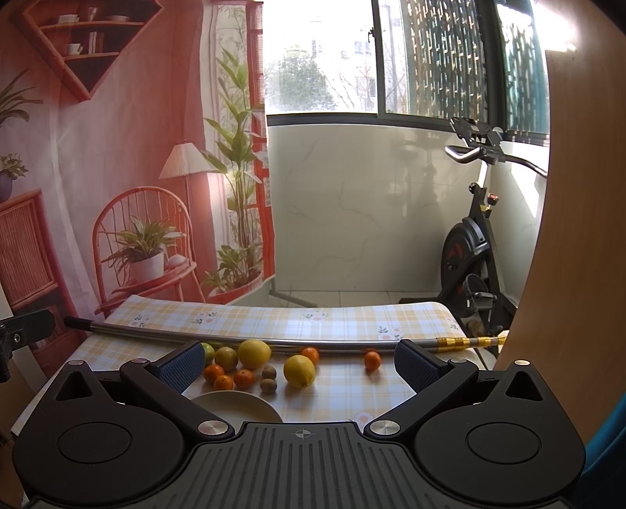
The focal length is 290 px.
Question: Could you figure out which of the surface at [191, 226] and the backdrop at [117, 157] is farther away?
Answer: The surface at [191, 226]

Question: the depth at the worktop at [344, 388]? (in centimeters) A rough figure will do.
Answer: About 50 cm

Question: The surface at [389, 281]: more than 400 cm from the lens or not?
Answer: No

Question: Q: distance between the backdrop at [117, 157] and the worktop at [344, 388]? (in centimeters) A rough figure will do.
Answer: About 91 cm

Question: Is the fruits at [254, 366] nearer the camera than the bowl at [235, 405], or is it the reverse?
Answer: The bowl

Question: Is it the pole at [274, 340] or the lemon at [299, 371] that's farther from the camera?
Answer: The pole

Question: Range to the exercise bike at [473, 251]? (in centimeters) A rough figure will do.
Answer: About 110 cm

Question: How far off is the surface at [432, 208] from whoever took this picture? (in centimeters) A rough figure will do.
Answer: About 153 cm

